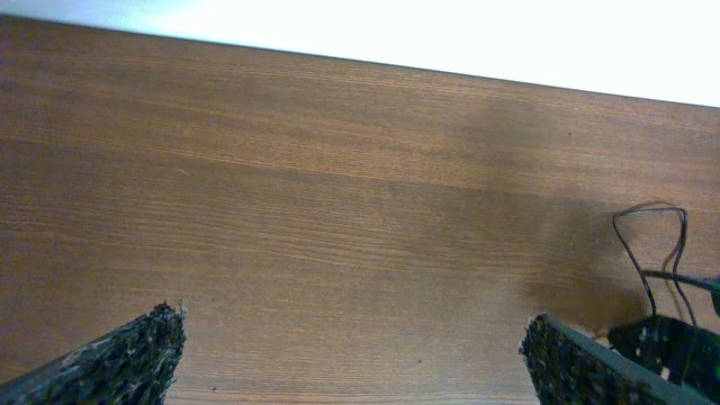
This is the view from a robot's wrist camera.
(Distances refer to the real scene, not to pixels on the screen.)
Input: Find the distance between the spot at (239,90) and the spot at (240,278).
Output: ~224 mm
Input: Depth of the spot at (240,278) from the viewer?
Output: ~404 mm
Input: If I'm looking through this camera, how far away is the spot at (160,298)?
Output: ~392 mm
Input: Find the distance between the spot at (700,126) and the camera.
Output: ~491 mm
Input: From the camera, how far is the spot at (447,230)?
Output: ~434 mm
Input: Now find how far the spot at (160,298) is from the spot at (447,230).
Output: ~330 mm
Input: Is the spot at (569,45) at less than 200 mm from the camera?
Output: nope
